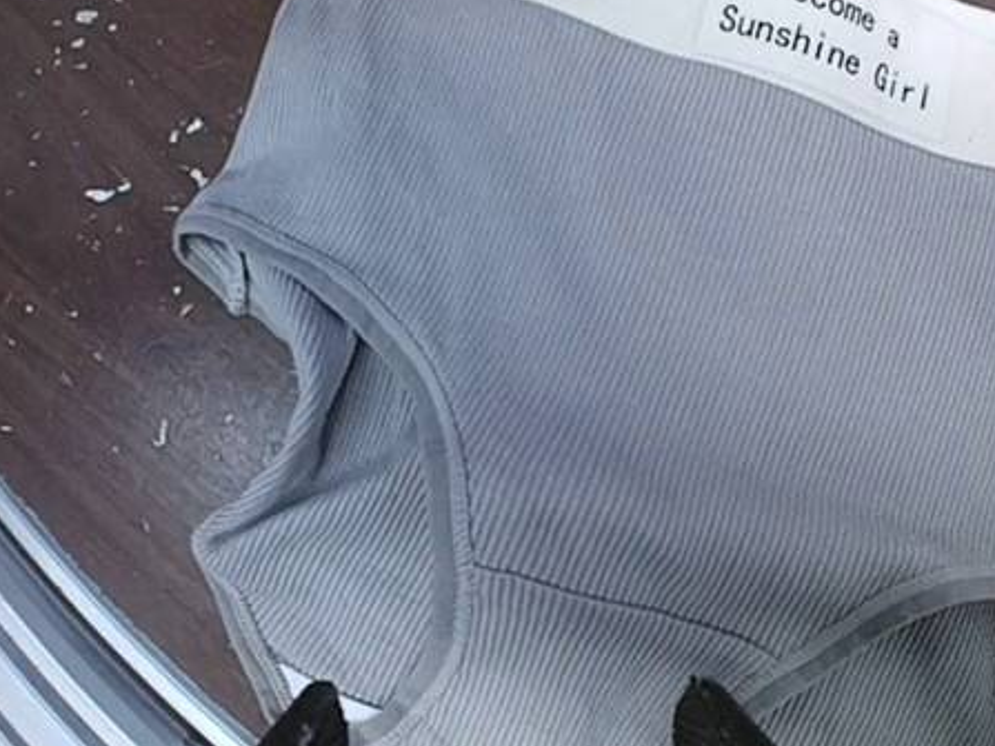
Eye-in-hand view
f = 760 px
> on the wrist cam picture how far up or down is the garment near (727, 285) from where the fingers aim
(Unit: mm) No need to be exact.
29 mm up
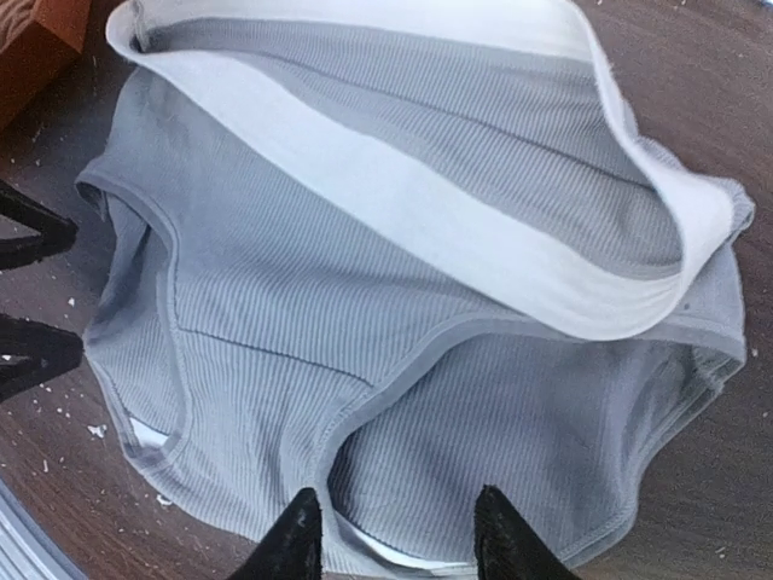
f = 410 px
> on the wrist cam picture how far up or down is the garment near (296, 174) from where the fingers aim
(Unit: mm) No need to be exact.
67 mm up
